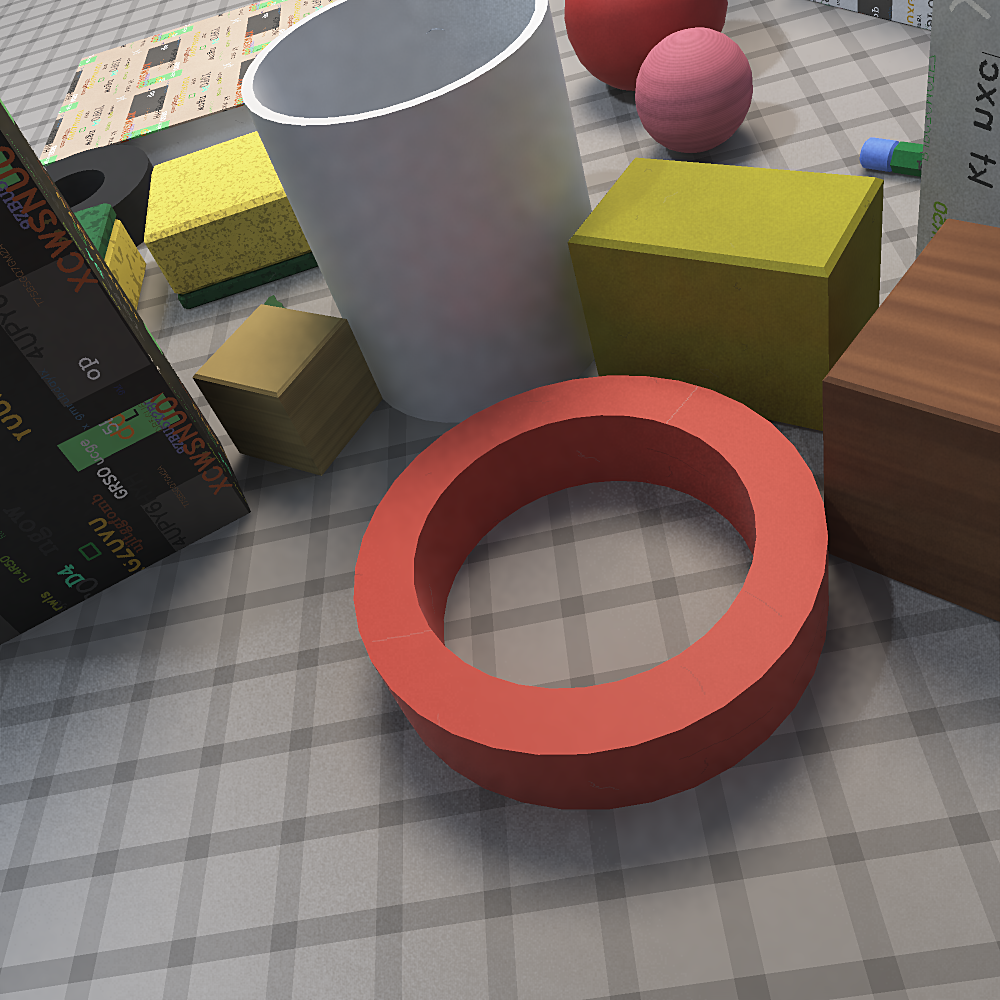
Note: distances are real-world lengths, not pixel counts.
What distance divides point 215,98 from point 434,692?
347mm

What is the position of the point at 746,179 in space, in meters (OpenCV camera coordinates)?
(0.061, -0.079, 0.246)

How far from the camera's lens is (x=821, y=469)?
0.808 ft

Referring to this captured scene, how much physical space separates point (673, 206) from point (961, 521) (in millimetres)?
104

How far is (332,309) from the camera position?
34.6cm

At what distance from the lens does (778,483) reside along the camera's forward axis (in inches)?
8.49

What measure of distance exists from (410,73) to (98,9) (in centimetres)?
45.6

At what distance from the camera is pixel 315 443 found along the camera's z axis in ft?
0.929

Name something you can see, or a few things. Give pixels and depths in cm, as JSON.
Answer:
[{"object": "cube", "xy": [290, 387], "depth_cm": 26.9}, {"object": "ball", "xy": [694, 90], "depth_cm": 32.5}]

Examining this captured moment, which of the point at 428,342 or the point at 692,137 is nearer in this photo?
the point at 428,342

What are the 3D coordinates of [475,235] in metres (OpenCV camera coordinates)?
(-0.006, -0.065, 0.245)

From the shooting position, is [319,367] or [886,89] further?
[886,89]

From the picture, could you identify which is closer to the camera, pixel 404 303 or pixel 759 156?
pixel 404 303

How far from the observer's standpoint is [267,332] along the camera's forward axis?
286 millimetres

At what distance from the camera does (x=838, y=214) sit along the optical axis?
22.8 cm

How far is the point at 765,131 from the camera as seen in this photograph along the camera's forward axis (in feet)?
1.156

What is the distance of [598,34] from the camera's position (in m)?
0.362

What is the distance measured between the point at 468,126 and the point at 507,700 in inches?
5.05
